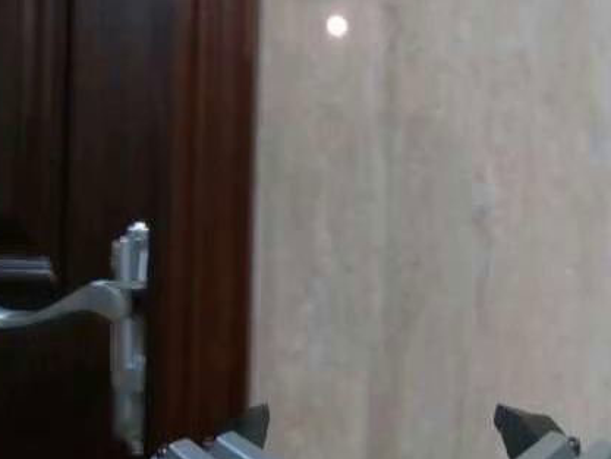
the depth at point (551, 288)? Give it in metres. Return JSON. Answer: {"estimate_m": 0.302}
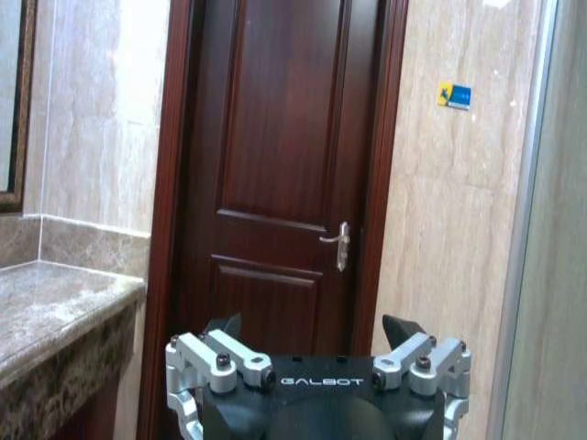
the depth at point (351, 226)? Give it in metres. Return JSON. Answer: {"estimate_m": 1.176}
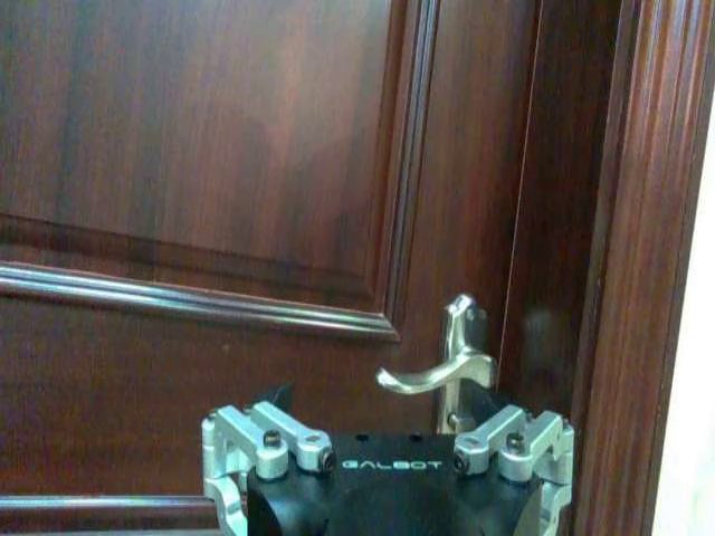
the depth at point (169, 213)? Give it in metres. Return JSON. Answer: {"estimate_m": 0.304}
